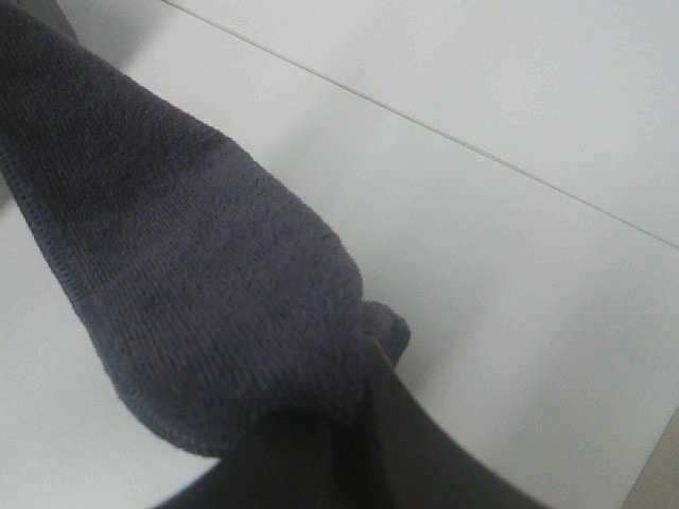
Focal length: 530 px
Measured from the camera, the closer of point [272, 117] and point [619, 375] is point [619, 375].
From the viewpoint of this photo, point [651, 462] is 0.408 m away.
The scene depth at point [292, 476] is 0.066 m.
The camera sees point [140, 35] at a depth of 0.575 m.
Measured from the camera, point [430, 358] is 0.442 m away.
The distance separating point [272, 117] and point [619, 375] is roughly 0.389 m.
